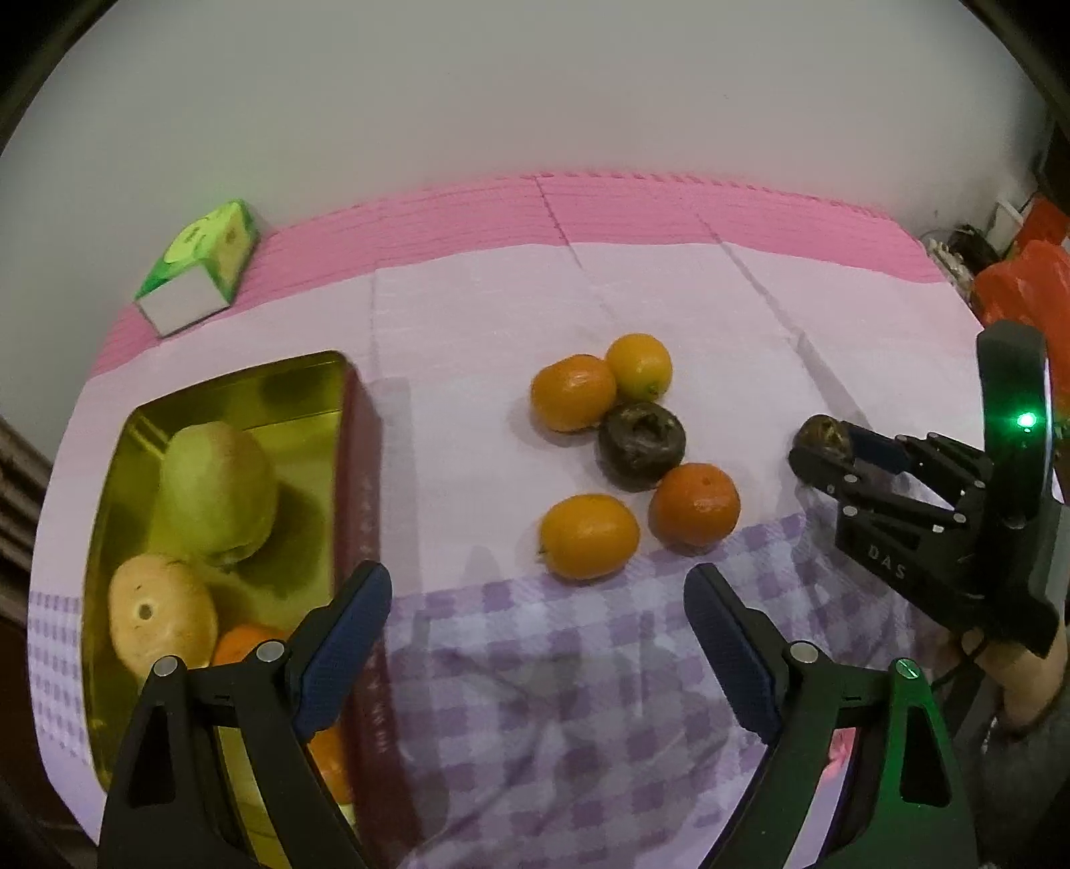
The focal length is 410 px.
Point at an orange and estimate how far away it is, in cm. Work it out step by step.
Position in the image: (589, 545)
Edges: (538, 538), (640, 538)
Apparent size = 640 − 538 = 102 px
Physical size ≈ 4.1 cm
Depth = focal length × physical size ÷ apparent size = 410 × 4.1 ÷ 102 = 16.5 cm
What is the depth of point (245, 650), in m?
0.12
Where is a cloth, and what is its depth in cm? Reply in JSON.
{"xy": [536, 702], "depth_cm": 14.5}
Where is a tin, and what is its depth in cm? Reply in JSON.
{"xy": [221, 382], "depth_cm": 17.2}
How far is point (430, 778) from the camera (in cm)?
12.6
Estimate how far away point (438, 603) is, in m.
0.17
